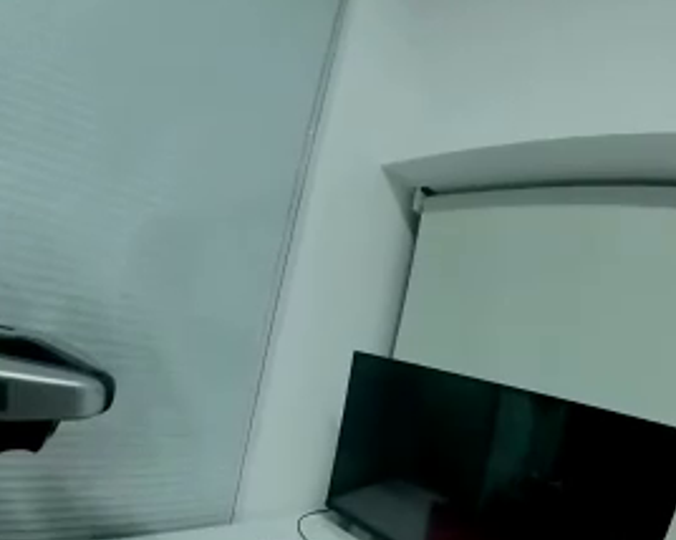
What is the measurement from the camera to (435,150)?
1080 millimetres

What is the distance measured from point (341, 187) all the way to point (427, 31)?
702 millimetres

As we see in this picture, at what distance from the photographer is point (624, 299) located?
2.573ft

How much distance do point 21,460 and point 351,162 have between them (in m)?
1.042

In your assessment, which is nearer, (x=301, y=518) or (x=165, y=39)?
(x=165, y=39)

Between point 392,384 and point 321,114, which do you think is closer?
point 392,384

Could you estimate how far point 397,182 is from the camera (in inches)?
49.13

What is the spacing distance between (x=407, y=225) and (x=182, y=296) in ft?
2.625

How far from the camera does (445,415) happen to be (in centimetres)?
63.6

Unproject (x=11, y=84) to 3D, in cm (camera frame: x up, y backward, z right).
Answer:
(34.3, -50.3, -52.0)

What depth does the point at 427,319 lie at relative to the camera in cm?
111.3

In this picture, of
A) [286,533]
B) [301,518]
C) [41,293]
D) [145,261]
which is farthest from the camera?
[301,518]

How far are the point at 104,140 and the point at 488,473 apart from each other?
0.878 metres

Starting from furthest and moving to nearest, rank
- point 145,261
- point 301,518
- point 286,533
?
point 301,518
point 286,533
point 145,261

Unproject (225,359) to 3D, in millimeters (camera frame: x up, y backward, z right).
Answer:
(-189, -786, -243)

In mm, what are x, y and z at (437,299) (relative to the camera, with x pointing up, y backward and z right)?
(-78, -1108, 290)

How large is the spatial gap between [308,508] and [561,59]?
4.588 ft

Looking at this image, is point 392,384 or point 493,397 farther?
point 392,384

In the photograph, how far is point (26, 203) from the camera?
522 millimetres

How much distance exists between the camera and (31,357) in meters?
0.205

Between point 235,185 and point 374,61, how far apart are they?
0.659 m

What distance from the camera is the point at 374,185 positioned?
1.161 m

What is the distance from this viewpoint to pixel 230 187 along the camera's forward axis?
32.01 inches
